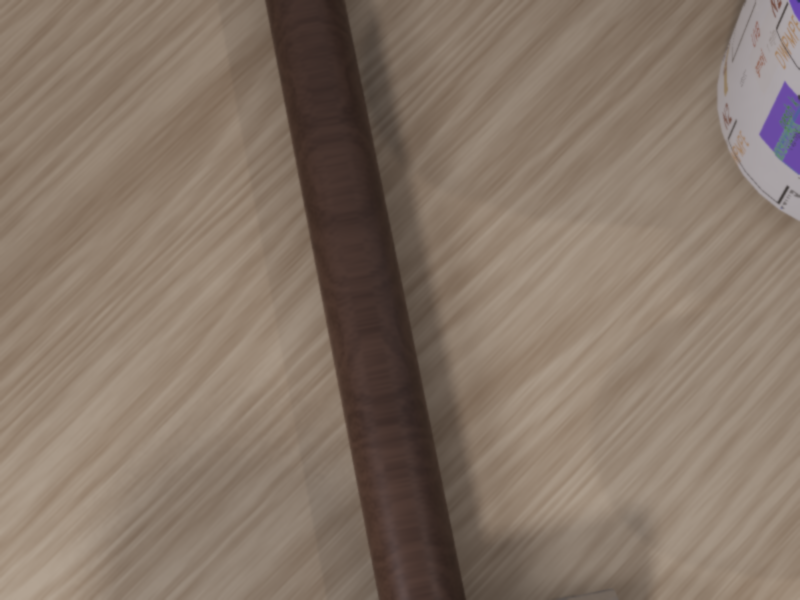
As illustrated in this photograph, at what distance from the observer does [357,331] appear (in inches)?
21.27

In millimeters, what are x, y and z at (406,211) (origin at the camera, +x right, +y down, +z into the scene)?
(2, -28, 576)

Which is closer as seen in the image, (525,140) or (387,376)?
(387,376)

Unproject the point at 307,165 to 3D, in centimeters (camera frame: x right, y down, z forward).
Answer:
(-2.8, -4.1, 55.8)

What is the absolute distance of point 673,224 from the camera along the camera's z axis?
0.572 meters

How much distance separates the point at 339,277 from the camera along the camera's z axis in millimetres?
546

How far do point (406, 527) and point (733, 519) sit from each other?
101 mm

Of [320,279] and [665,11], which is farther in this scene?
[665,11]

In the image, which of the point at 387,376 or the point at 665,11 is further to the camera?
the point at 665,11

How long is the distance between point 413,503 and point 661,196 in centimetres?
13.0

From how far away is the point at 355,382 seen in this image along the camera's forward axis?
53.8 cm

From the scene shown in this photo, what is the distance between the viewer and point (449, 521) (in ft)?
1.759

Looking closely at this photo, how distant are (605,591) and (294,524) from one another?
0.315ft

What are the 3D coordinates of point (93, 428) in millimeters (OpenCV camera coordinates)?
(-94, 40, 561)

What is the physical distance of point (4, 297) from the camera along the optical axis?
57.2 cm

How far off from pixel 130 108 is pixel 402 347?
0.408 feet

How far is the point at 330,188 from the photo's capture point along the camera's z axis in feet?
1.810

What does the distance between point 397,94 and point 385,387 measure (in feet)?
0.344

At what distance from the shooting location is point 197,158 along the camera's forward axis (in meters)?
0.582

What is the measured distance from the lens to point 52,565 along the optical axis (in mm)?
550

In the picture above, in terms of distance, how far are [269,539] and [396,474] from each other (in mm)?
49
